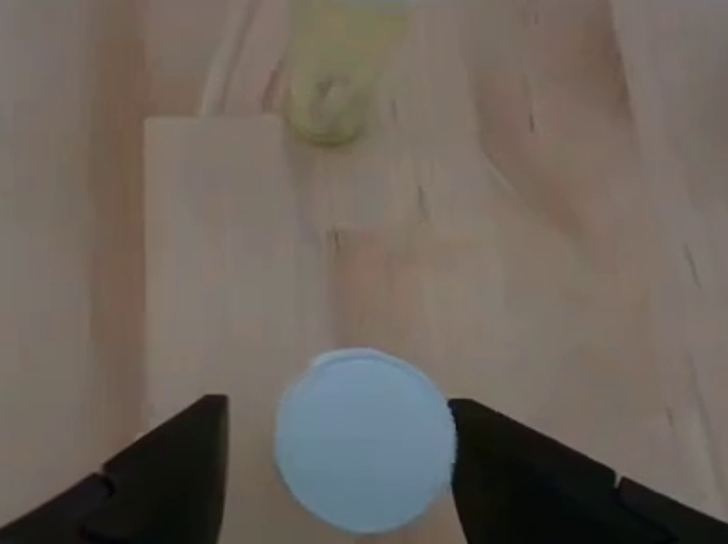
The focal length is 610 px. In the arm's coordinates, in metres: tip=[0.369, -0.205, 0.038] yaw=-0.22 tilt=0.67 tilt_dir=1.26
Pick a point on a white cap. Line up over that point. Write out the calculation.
White cap: pixel (367, 439)
Spot straight below the gripper: (346, 433)
Offset right in the picture ≈ -0.001 m
Offset up in the picture ≈ -0.004 m
Picture right, in the arm's axes = (cos(yaw), sin(yaw)) = (cos(-0.22), sin(-0.22)) = (0.976, -0.218)
Picture up, in the arm's axes = (-sin(yaw), cos(yaw)) = (0.218, 0.976)
Move = offset right × picture right + offset up × picture up = -0.001 × (0.976, -0.218) + (-0.004) × (0.218, 0.976) = (-0.002, -0.004) m
Goal = tip + move = (0.369, -0.205) + (-0.002, -0.004) = (0.367, -0.209) m
Length of the move = √((-0.002)² + (-0.004)²) = 0.004 m
Lined up before the move (within 0.02 m)? 0.004 < 0.02, so yes
